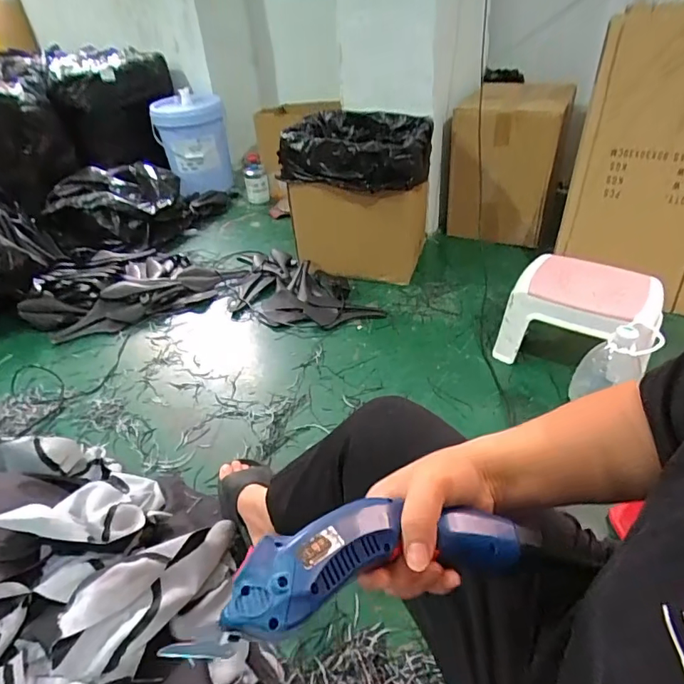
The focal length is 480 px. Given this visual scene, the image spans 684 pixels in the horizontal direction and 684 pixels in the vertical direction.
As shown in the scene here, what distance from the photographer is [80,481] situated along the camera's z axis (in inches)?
37.05

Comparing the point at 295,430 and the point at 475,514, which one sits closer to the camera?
the point at 475,514

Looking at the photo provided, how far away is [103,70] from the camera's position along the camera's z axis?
1716 mm

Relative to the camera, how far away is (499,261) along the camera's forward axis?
1.513m

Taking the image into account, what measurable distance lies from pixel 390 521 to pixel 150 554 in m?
0.552

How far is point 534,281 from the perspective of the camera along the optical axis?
3.577ft

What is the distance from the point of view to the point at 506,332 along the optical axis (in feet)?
3.655

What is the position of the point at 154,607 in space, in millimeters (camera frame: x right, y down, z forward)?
(-259, 368, 667)

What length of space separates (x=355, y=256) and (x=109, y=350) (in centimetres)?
75.7

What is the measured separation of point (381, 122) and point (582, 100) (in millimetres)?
679

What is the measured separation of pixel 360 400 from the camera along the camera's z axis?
111.4cm

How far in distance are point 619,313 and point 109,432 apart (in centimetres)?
113.5

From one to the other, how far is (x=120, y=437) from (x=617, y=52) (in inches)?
61.19

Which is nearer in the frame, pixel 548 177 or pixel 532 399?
pixel 532 399

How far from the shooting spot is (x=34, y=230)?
5.176 ft

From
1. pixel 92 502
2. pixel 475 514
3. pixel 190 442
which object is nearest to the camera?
pixel 475 514

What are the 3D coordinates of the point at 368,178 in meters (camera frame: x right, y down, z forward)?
(0.069, -0.423, 1.245)

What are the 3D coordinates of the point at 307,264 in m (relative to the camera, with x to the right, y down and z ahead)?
(-0.108, -0.242, 1.505)

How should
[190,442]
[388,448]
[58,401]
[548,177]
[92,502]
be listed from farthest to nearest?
[548,177]
[58,401]
[190,442]
[92,502]
[388,448]

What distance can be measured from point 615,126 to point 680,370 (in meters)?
1.203

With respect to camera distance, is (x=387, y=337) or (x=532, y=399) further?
(x=387, y=337)

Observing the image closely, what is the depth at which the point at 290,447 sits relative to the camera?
101.3 centimetres

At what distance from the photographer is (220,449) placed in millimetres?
1035
